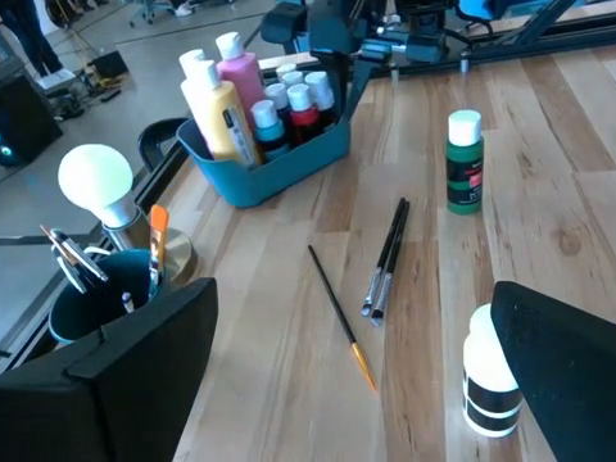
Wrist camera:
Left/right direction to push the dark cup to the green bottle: right.
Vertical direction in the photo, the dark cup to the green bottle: up.
